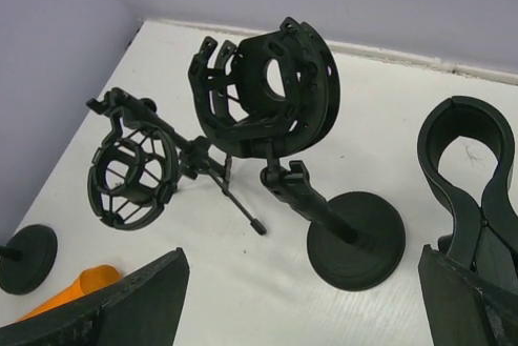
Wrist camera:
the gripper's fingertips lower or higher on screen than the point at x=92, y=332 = higher
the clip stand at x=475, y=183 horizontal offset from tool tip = right 16.9 cm
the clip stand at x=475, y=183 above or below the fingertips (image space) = above
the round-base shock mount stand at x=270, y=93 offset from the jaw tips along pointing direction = 19.2 cm
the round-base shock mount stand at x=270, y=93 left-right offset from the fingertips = left 3.1 cm
